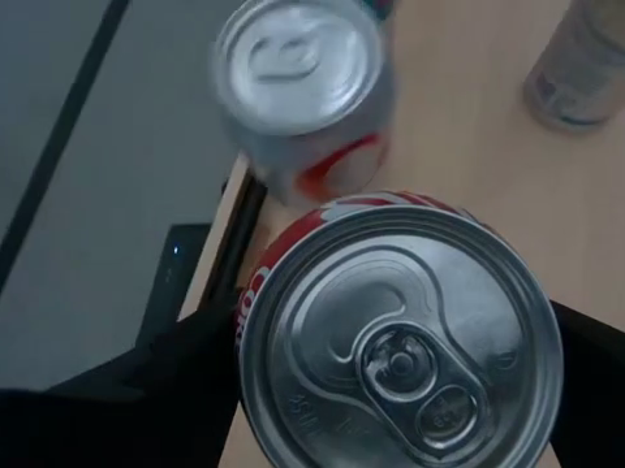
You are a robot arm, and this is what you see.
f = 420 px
What's the camera's distance to pixel (x=466, y=137) in cm? Answer: 24.3
Report the depth value at pixel (x=51, y=245). Report lengths in cm. Answer: 134.7
Let me know the depth of pixel (x=563, y=269). Report lengths in cm. Answer: 35.4
Which one is less deep in the scene, pixel (x=406, y=300) or pixel (x=1, y=113)? Answer: pixel (x=406, y=300)
Does pixel (x=393, y=144) or pixel (x=392, y=199) sit farther from the camera? Answer: pixel (x=393, y=144)
